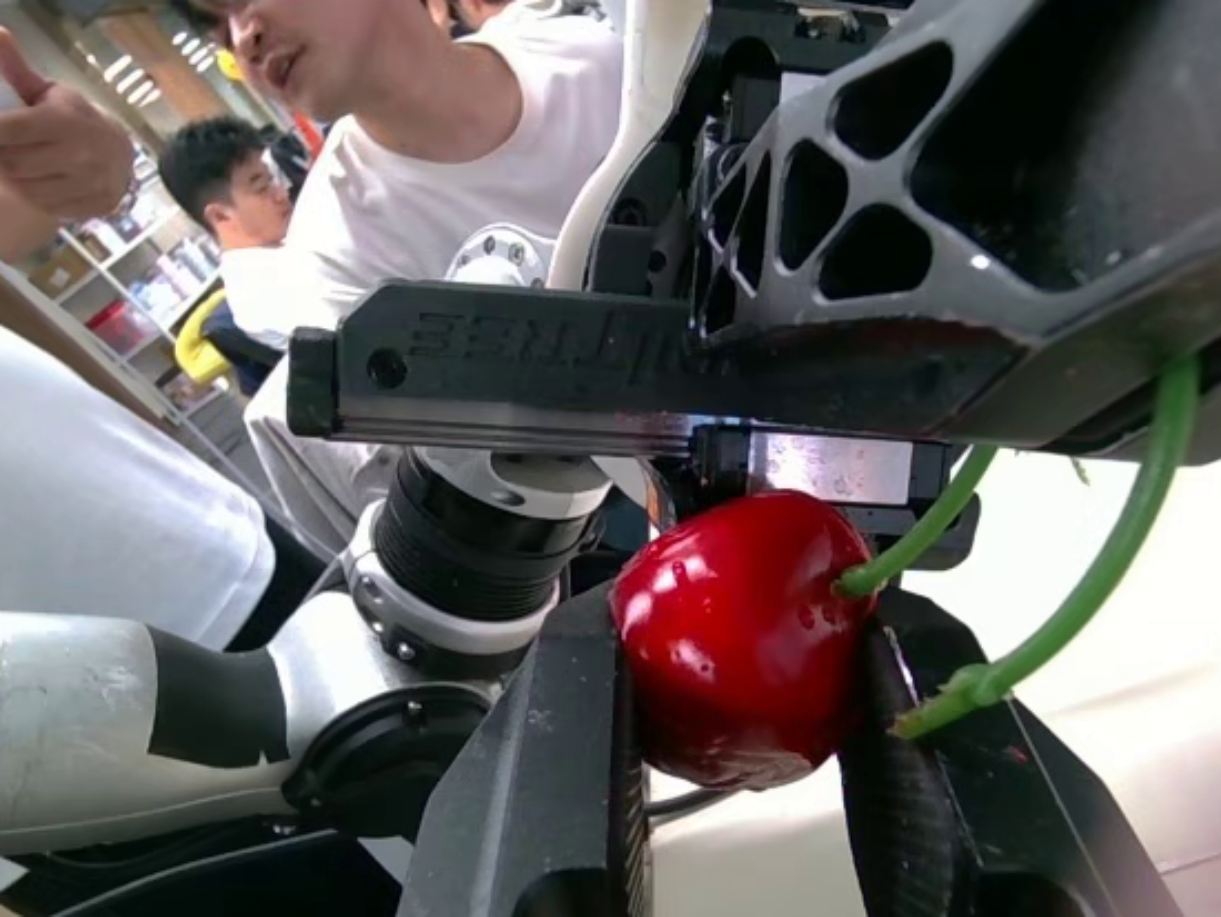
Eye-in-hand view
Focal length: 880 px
> How wide must the gripper open to fit around the red cherry at (731, 625)? A rough figure will do.
Side to side, the width of the red cherry at (731, 625) is about 2 cm.
> Estimate the true distance between the stem at (1111, 558) and the red cherry at (731, 625). A rough figure will do.
The 3D distance between the stem at (1111, 558) and the red cherry at (731, 625) comes to 3 cm.
